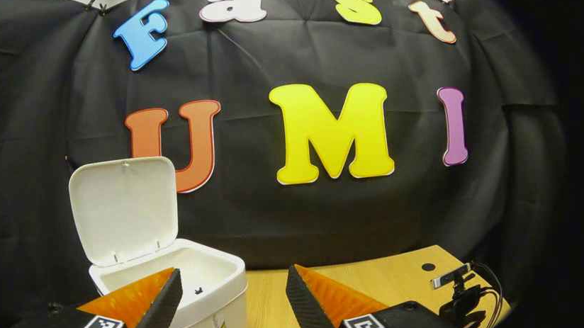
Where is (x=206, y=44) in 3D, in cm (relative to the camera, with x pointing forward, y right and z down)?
(60.1, -24.7, -44.8)

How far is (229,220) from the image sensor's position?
0.622m

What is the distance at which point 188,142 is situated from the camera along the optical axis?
1.949 feet

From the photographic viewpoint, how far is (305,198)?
62.5 centimetres

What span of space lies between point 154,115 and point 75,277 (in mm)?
742

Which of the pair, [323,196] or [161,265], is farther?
[323,196]

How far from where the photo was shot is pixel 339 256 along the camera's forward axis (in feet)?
2.240

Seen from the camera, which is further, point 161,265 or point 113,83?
point 113,83

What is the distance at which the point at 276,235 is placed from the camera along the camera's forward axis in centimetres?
63.2

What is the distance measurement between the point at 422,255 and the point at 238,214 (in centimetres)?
69.8

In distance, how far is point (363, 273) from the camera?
0.630 m

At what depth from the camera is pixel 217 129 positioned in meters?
0.598

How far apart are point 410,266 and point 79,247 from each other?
119.0cm

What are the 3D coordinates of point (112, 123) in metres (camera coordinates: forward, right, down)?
(0.563, -0.578, -0.167)

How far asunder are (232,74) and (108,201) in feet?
1.712

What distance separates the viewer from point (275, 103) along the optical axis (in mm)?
599

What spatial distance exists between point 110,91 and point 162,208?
1.925ft

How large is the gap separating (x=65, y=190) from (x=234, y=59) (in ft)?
2.531

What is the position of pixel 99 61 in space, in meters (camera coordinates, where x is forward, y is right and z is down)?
(0.537, -0.682, -0.473)

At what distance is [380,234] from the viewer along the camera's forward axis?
668 millimetres
